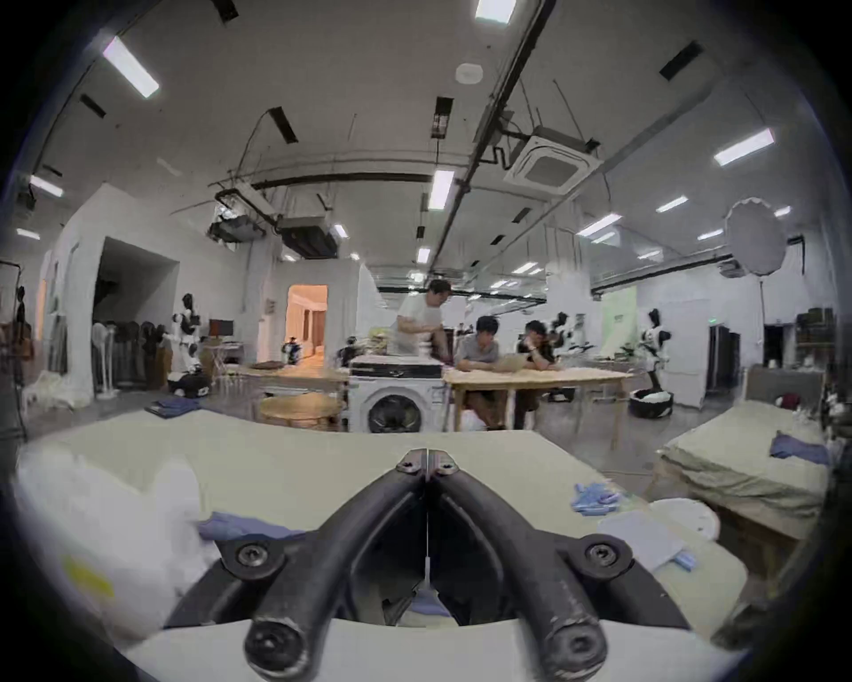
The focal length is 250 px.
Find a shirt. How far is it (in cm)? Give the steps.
Pixel: (468, 349)
Endpoints: (456, 348), (497, 348)
Span in pixels = 497 - 456 = 41 px
Actual span ≈ 41.0 cm
Distance from the camera = focal length * actual span / span in pixels = 250 * 41.0 / 41 = 250.0 cm
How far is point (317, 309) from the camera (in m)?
6.368
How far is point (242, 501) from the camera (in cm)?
42.8
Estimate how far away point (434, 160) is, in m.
5.064
